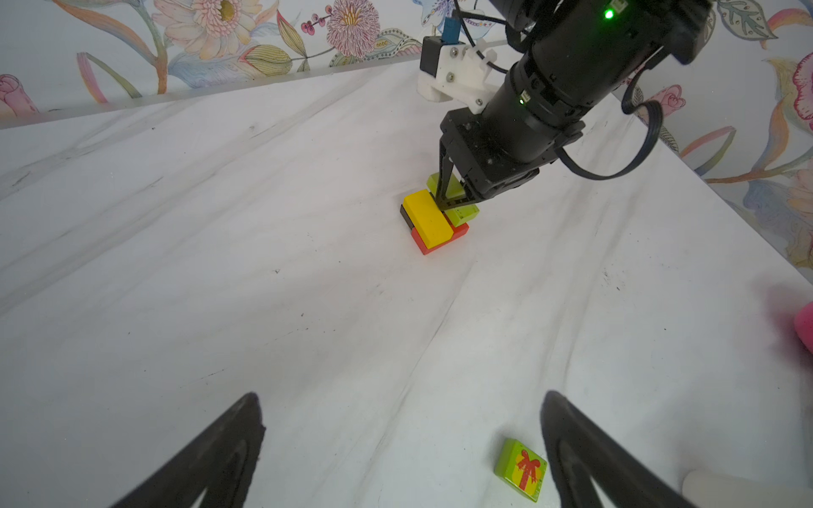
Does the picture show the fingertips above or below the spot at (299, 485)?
above
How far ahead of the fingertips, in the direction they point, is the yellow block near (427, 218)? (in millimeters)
229
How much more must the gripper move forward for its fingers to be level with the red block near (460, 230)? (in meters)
0.238
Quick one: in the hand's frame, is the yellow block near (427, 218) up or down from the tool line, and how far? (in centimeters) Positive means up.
-2.6
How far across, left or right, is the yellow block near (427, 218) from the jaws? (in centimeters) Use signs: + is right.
3.0
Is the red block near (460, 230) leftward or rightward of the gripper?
right
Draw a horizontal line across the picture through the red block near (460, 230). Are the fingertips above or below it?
below
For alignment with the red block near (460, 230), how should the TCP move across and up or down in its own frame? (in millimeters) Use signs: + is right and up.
[70, -43]
